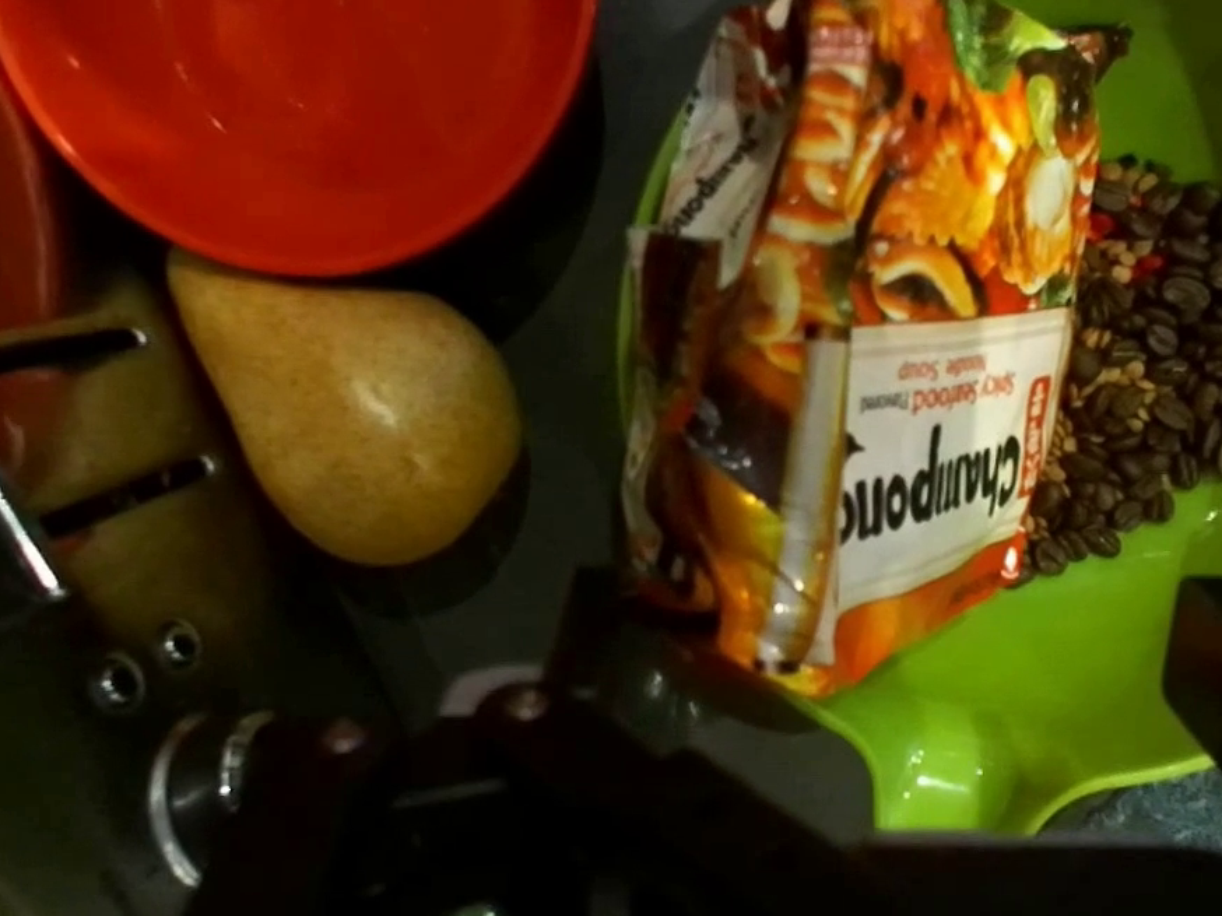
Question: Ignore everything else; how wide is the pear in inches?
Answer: 2.9 inches

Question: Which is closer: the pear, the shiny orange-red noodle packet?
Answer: the shiny orange-red noodle packet

